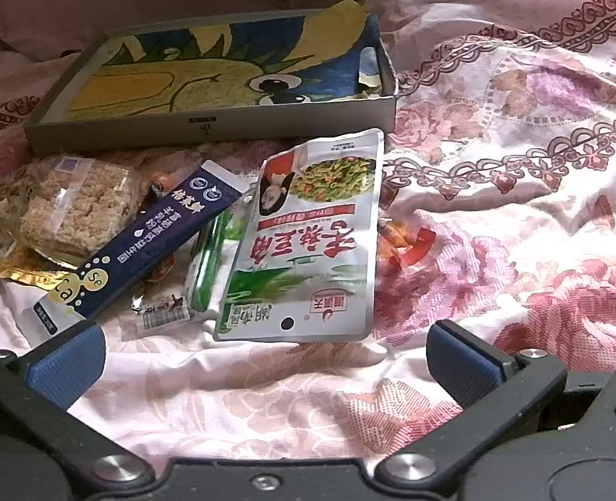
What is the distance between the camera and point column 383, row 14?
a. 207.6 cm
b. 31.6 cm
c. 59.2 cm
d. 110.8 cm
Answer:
c
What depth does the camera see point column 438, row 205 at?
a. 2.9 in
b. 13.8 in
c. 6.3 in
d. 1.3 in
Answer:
b
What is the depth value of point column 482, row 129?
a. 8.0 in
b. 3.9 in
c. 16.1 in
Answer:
c
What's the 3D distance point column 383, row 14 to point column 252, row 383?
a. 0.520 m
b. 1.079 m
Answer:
a
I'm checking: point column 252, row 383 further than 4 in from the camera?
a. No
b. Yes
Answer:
b
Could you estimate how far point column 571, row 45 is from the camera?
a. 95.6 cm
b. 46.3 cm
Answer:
b
